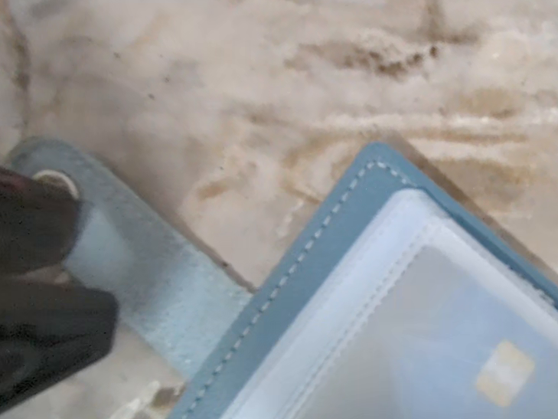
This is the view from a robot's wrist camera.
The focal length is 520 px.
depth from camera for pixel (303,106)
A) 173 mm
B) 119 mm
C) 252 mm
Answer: B)
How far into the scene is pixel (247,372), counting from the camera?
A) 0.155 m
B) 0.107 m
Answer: B)
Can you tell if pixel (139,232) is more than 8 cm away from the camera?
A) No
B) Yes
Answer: B)
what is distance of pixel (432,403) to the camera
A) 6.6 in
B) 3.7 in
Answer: B)
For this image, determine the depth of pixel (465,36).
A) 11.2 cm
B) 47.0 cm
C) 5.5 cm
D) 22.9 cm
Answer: A)
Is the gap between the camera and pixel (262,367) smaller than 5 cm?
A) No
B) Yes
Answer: A)
